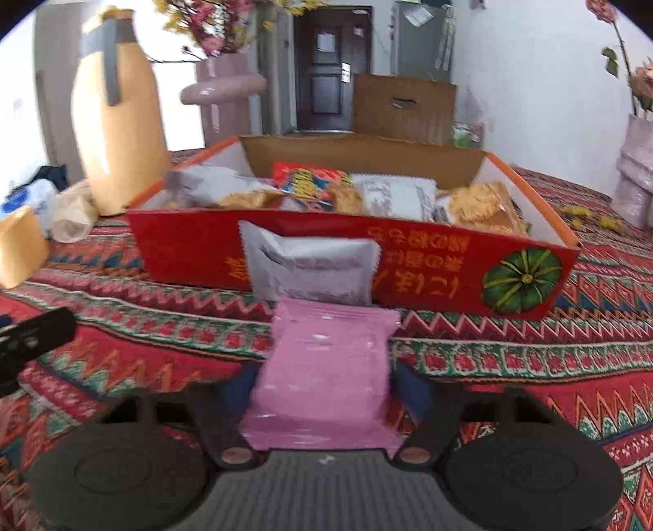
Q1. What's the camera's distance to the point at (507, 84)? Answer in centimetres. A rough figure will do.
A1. Approximately 113 cm.

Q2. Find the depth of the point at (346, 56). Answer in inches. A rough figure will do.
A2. Approximately 133 in.

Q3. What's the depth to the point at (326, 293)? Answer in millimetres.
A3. Approximately 172 mm.

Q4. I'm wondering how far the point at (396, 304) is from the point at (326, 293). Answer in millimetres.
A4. Approximately 54 mm.

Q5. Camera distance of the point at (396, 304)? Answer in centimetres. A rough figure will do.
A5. Approximately 20 cm.

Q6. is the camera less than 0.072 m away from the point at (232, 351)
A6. No.

